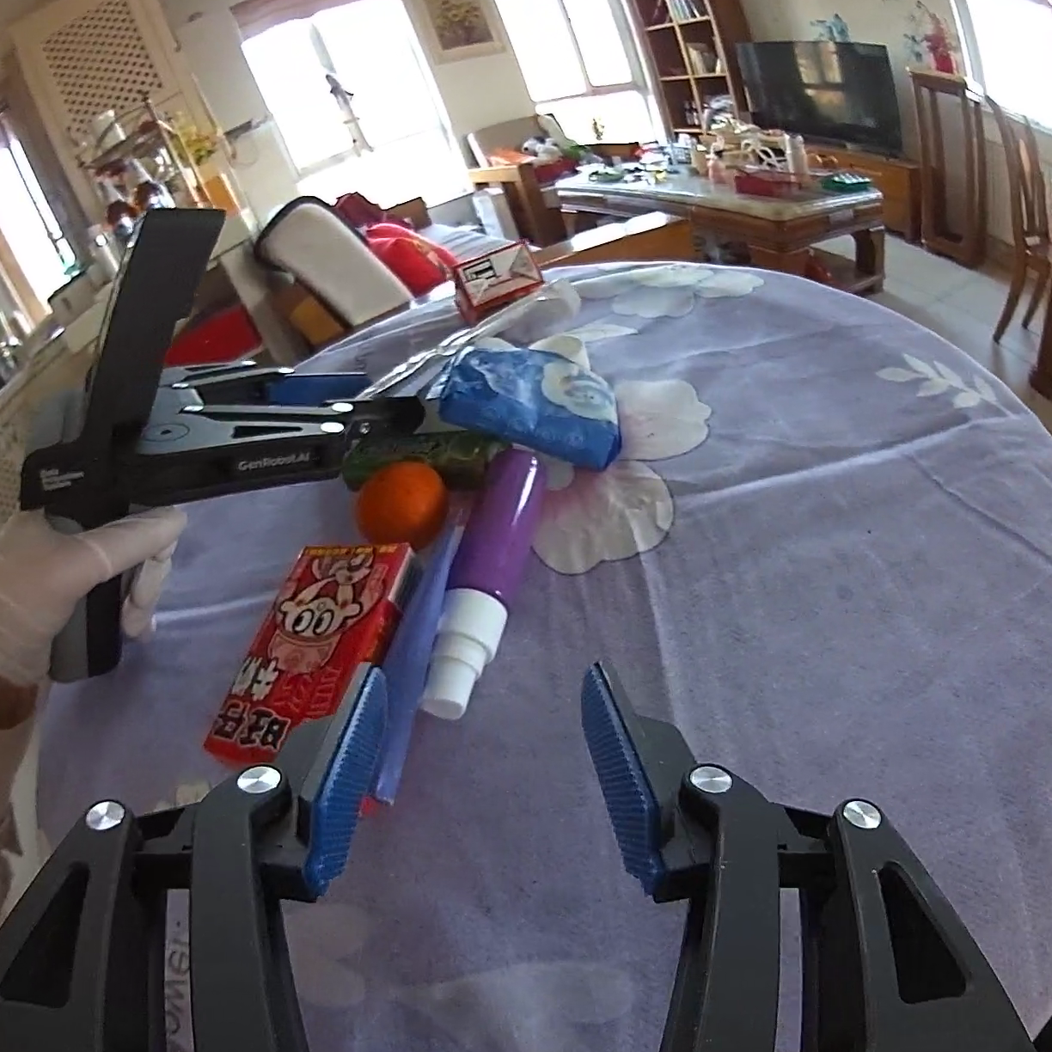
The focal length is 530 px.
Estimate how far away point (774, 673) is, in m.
0.131
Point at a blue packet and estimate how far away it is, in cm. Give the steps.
Location: (539, 401)
Edge pixels: (446, 370), (619, 427)
Apparent size = sqrt((619 - 446)^2 + (427 - 370)^2) = 182 px
True size: about 7.0 cm
Distance from the camera = focal length * true size / apparent size = 530 * 7.0 / 182 = 20.4 cm
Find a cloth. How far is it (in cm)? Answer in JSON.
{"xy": [840, 560], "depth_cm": 14.7}
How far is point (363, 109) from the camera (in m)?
2.325
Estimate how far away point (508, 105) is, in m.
2.552
